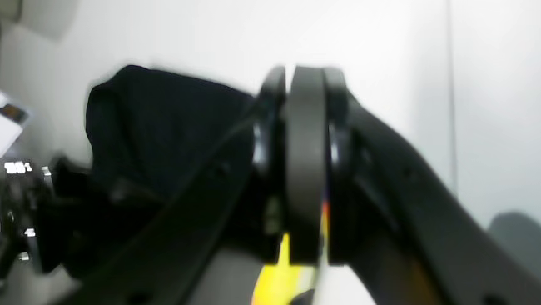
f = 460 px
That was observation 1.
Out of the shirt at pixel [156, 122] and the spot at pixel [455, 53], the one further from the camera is the shirt at pixel [156, 122].
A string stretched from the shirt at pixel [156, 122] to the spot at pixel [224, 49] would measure 9.0 centimeters.
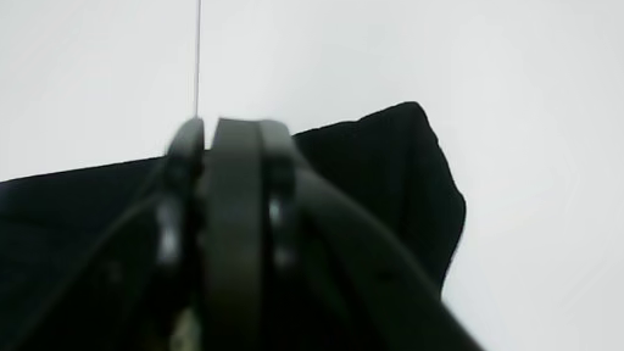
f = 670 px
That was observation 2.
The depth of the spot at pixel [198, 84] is 30.3 centimeters.
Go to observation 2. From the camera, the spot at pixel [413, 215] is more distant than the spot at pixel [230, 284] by 17.5 centimeters.
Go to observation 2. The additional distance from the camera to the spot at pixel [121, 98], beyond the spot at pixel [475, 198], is 4.3 centimeters.
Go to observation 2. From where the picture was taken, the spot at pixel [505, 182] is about 26.4 centimeters away.
